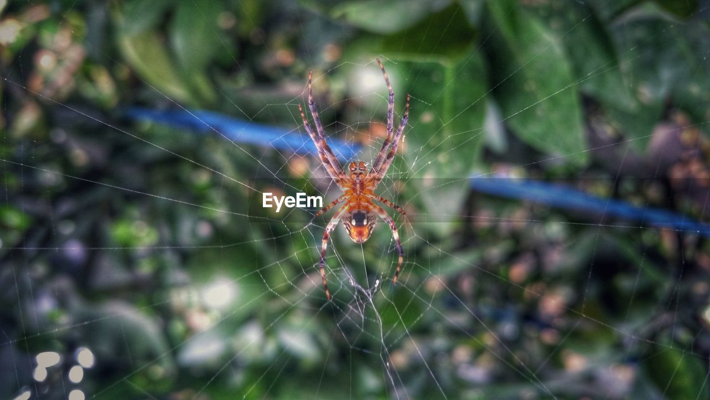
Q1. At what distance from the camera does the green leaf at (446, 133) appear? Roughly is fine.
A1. The green leaf at (446, 133) sits about 15 cm away.

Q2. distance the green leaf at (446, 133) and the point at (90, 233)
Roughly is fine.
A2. Around 14 cm, point to point.

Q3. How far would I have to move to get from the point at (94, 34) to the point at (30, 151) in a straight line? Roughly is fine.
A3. They're about 5 cm apart.

